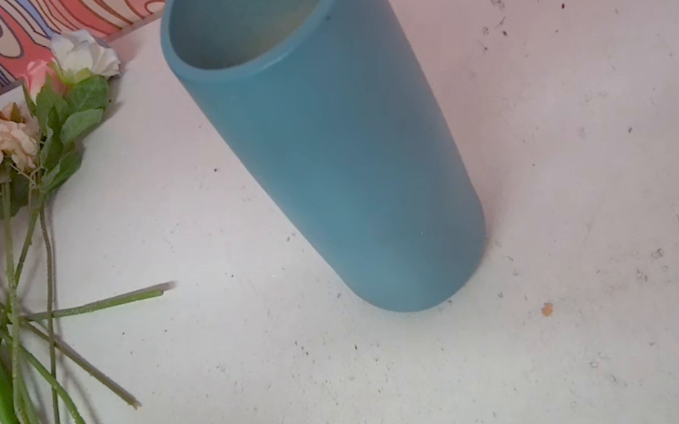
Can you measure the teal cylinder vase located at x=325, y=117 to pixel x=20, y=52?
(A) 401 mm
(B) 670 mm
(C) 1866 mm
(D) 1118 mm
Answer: (B)
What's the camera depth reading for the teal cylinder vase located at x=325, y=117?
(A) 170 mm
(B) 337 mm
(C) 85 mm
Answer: (A)
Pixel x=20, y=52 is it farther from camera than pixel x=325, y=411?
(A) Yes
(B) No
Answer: (A)
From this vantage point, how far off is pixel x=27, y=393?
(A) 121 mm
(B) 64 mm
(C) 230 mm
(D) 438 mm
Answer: (D)
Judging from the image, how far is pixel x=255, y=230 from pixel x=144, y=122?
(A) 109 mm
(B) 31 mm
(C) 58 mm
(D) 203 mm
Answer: (D)
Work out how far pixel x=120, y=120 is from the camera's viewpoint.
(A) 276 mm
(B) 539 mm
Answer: (B)
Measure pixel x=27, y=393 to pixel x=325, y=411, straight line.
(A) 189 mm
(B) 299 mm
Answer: (B)
